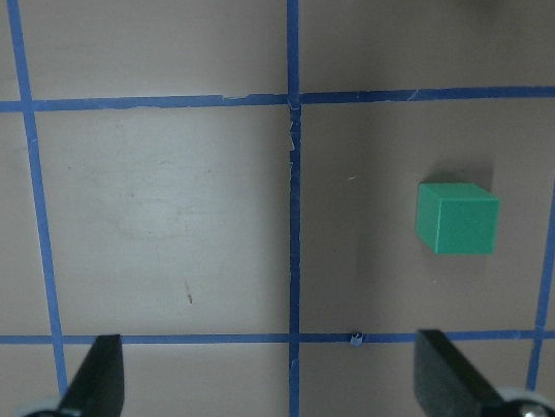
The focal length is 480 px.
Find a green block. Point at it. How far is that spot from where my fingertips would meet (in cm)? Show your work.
Where the fingertips would meet: pixel (264, 342), depth ≈ 16.0 cm
Green block: pixel (457, 213), depth ≈ 39.1 cm
Forward = object depth - fingertip depth = 39.1 - 16.0 = 23.1 cm
Right of the fingertips ≈ 17.5 cm
Down from the fingertips ≈ -2.3 cm
Distance = sqrt(forward^2 + right^2 + down^2) = sqrt(23.1^2 + 17.5^2 + (-2.3)^2) = 29.1 cm
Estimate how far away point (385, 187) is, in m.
0.440
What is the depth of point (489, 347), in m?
0.477
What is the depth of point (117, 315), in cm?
48.1
